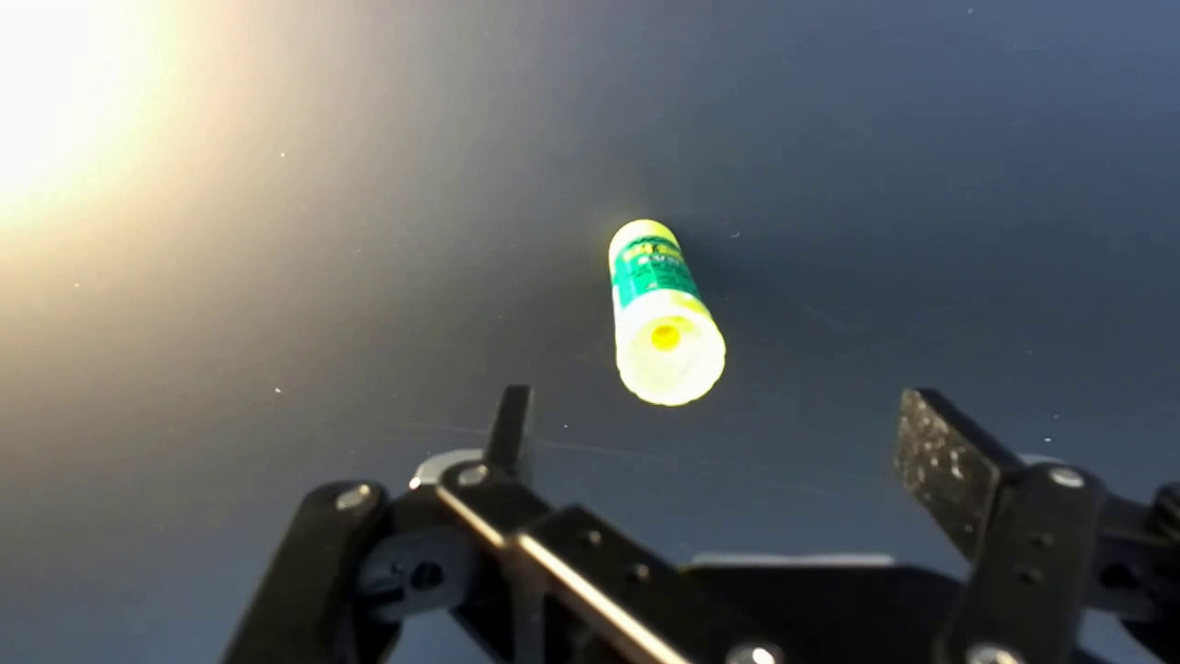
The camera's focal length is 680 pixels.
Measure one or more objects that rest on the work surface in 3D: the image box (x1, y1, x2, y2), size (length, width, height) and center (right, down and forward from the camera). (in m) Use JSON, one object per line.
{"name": "yellow green glue stick", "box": [608, 219, 726, 406], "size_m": [0.031, 0.030, 0.115], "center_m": [0.024, -0.015, 0.249]}

